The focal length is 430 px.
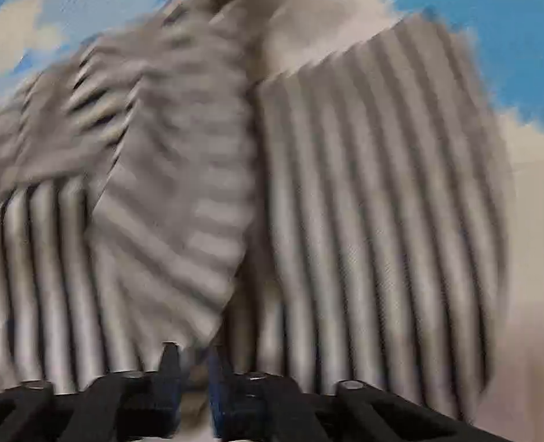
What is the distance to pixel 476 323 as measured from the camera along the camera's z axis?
0.193m

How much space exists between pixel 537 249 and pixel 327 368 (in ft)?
0.421

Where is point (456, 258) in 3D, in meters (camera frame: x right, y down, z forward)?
(0.092, 0.017, 0.201)

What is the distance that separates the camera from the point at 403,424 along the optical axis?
7.9 centimetres

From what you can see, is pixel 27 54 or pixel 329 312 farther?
pixel 27 54

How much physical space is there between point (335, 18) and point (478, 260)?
0.184 m

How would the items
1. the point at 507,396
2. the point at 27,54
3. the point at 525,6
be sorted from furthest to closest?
the point at 27,54
the point at 525,6
the point at 507,396

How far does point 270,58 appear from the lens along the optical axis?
0.916ft

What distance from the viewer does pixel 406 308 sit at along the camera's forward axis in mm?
200

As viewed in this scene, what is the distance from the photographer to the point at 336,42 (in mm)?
271

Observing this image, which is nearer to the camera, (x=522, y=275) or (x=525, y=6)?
(x=522, y=275)

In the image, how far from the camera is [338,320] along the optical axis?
7.96 inches

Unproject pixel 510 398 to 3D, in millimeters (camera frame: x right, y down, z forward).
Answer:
(122, 82, 180)

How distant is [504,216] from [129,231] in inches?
7.44

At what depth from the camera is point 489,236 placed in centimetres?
20.2

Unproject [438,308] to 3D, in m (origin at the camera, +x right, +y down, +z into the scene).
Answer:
(0.081, 0.040, 0.197)

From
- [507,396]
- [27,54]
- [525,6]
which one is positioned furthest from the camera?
[27,54]

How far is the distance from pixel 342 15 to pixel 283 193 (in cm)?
14.8

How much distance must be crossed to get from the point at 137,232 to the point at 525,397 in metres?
0.206

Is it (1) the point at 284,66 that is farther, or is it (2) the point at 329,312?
(1) the point at 284,66

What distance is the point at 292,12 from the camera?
0.949 feet

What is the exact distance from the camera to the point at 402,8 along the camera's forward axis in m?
0.270

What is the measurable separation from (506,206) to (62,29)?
15.59 inches
